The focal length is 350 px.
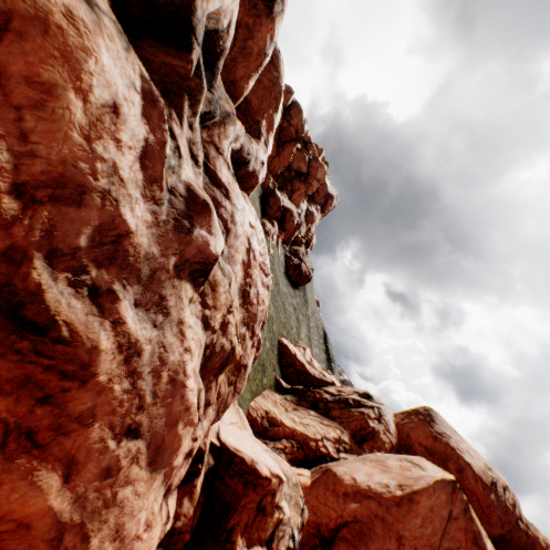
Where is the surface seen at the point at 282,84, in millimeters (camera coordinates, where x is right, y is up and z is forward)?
(158, 4993, 9594)

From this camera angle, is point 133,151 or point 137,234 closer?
point 133,151

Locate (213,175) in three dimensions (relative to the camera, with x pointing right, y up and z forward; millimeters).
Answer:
(-968, 1513, 5425)

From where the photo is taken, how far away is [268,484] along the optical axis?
40.8 ft

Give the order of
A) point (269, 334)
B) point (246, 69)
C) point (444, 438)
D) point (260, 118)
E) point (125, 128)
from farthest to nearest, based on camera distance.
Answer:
point (269, 334), point (444, 438), point (260, 118), point (246, 69), point (125, 128)

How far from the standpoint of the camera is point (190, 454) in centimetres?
577

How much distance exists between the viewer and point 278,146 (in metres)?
59.2

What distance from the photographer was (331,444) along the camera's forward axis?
32.6 meters

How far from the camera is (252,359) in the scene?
25.0 ft

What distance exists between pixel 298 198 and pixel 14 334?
72.8 meters

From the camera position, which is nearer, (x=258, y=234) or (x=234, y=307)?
(x=234, y=307)

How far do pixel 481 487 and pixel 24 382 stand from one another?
41.9 meters

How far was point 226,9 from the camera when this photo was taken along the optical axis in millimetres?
4356

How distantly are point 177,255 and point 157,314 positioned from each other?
0.72 m

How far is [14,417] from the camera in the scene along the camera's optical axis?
2.81 metres

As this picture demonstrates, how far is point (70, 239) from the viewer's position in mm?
2849

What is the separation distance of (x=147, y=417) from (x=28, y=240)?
250 cm

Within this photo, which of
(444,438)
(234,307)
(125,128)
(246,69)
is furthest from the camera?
(444,438)

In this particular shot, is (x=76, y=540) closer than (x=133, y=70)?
No

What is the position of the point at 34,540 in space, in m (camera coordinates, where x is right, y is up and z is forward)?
(-2.37, -2.62, 3.22)

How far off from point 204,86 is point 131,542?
18.5 feet

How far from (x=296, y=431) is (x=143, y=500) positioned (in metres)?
31.1

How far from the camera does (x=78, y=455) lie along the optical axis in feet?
11.0
